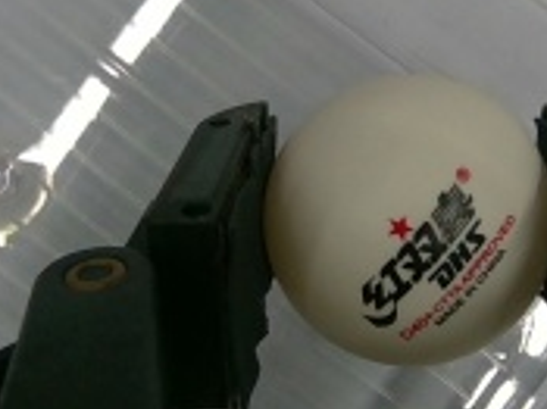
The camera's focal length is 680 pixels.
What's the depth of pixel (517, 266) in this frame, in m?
0.071 metres

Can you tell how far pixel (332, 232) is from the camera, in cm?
7.2 centimetres

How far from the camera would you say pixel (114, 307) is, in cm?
6.5 centimetres

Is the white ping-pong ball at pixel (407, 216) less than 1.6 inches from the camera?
nope

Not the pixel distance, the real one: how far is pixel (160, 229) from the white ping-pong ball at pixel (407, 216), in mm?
25 millimetres

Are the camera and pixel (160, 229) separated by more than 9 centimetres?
nope

